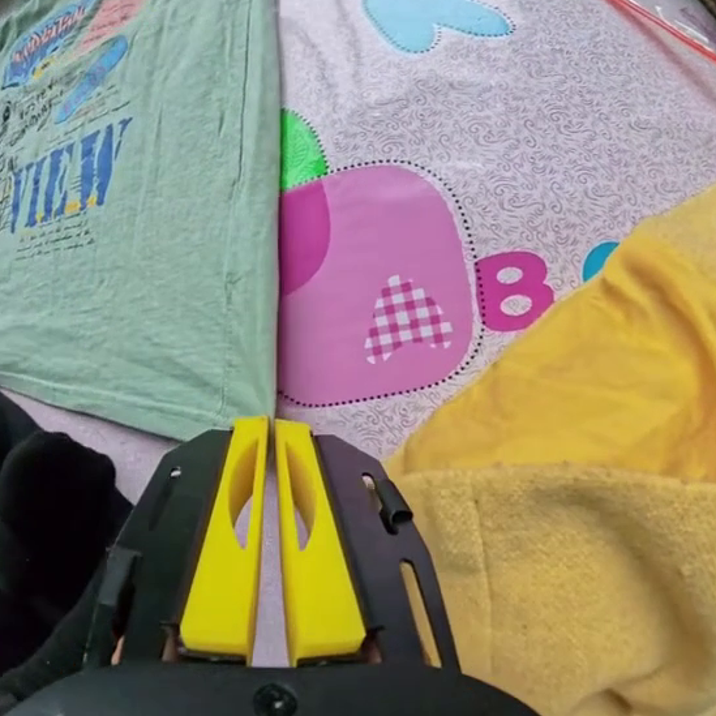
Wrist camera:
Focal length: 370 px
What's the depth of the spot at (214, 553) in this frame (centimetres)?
6.3 cm
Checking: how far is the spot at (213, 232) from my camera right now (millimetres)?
238 mm
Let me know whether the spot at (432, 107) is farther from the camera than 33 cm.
no
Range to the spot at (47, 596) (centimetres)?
23.1 cm
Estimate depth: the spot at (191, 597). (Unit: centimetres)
5.3 cm
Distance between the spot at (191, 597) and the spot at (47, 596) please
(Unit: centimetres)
39.0 cm
